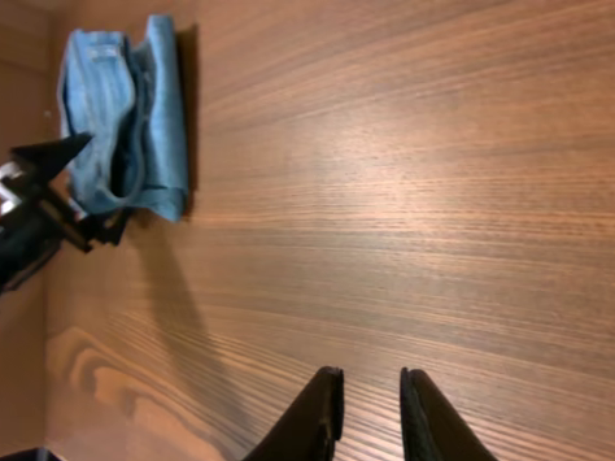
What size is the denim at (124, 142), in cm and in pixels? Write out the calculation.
Physical span ≈ 18.8 cm
Endpoints: (113, 33), (131, 206)
Apparent span = sqrt((131 - 113)^2 + (206 - 33)^2) = 174 px
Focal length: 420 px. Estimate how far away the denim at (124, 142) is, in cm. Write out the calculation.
Distance = focal length * physical span / apparent span = 420 * 18.8 / 174 = 45.4 cm
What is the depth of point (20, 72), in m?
0.725
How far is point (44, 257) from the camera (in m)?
0.464
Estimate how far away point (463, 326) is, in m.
0.294
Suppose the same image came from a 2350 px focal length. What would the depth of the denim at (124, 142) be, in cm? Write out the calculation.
Distance = focal length * physical span / apparent span = 2350 * 18.8 / 174 = 253.9 cm
